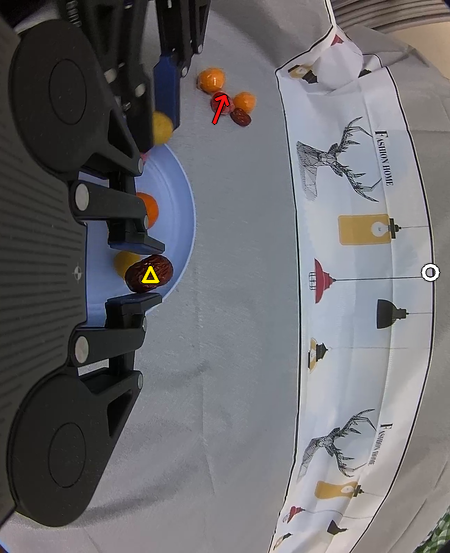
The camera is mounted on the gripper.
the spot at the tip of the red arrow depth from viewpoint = 29.1 centimeters
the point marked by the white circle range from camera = 36.7 centimeters
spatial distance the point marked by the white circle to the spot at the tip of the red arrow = 46.5 centimeters
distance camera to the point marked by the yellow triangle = 13.2 centimeters
